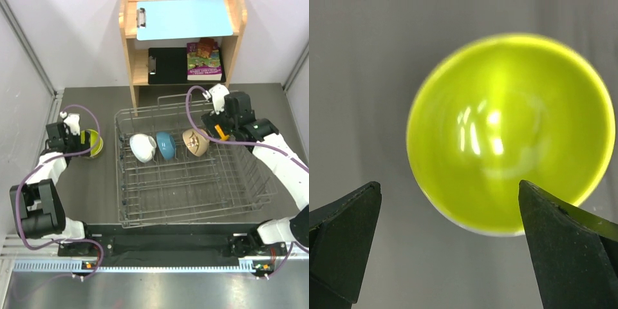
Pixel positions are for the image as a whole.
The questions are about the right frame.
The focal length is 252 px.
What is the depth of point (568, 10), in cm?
20.6
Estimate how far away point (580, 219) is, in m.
0.087
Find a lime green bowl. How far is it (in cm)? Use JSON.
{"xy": [511, 132], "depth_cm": 17.7}
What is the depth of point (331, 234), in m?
0.089
